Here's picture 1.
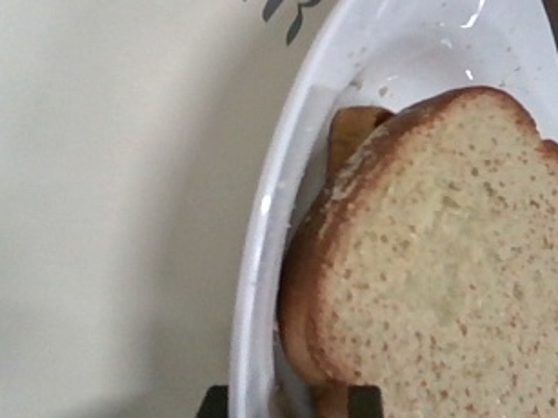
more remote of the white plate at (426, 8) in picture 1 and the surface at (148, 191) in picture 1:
the white plate at (426, 8) in picture 1
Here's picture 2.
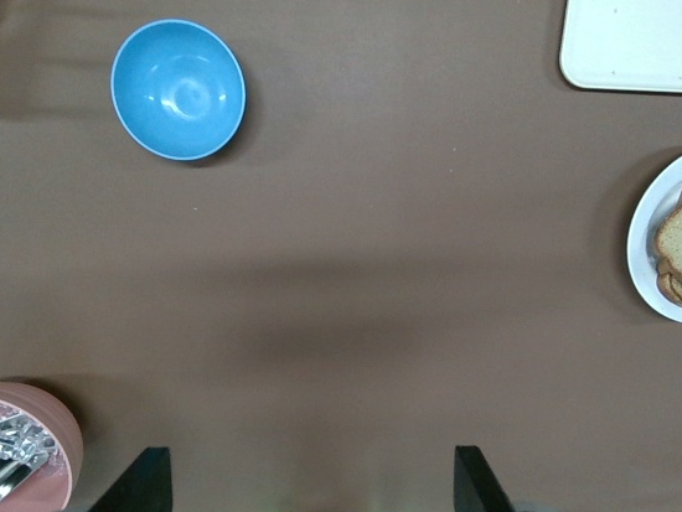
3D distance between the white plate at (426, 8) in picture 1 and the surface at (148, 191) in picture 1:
0.101 meters
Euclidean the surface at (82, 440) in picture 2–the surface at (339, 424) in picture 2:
0.344 meters
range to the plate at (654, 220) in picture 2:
0.578 meters
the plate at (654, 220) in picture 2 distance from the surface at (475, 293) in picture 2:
0.231 meters
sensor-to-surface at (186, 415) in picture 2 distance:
0.629 meters
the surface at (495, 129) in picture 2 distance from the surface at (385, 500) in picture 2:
0.517 meters
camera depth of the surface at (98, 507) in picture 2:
0.114 meters
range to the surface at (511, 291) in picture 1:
0.195 meters
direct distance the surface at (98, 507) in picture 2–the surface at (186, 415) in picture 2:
0.556 meters
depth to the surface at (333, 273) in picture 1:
0.159 meters
